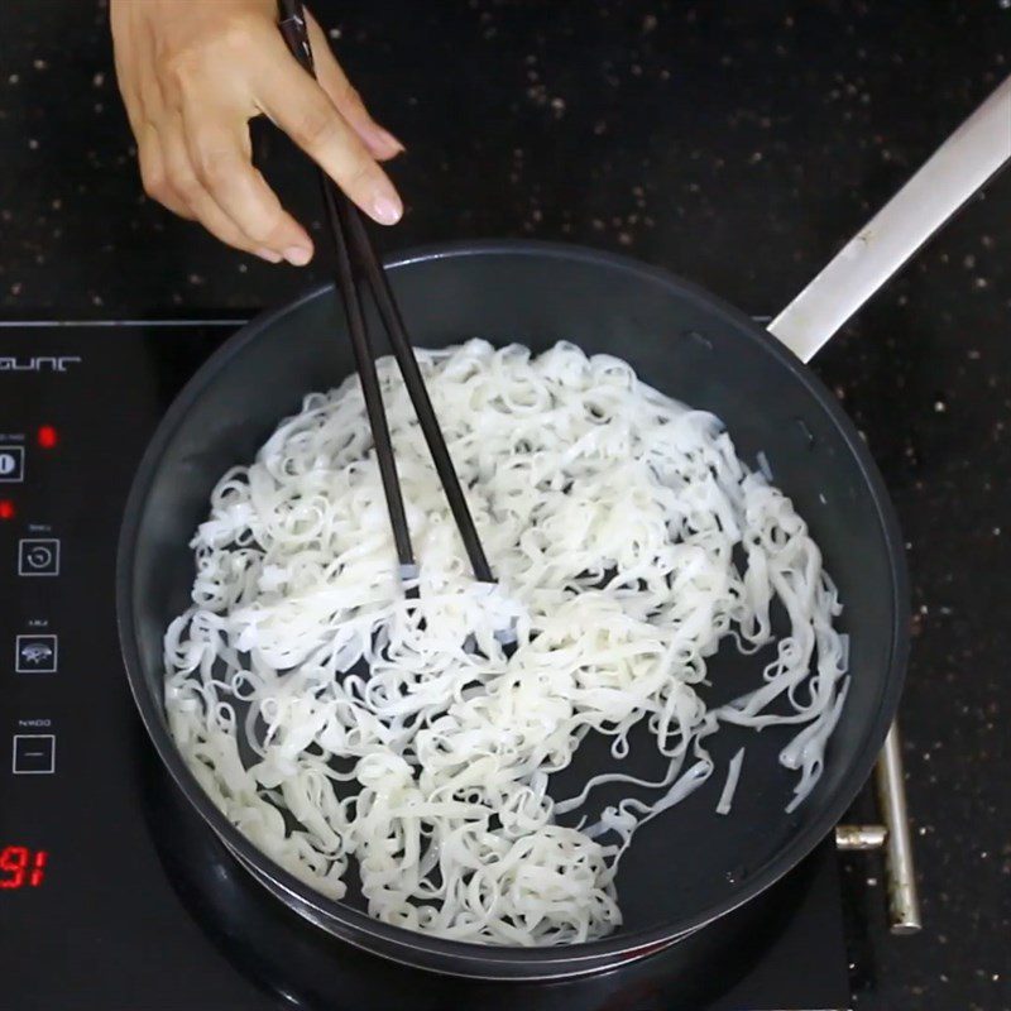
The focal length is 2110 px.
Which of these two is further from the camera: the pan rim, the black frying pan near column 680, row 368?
the black frying pan
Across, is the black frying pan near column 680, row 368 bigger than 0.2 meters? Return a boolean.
true
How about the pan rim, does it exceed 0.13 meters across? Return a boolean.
true
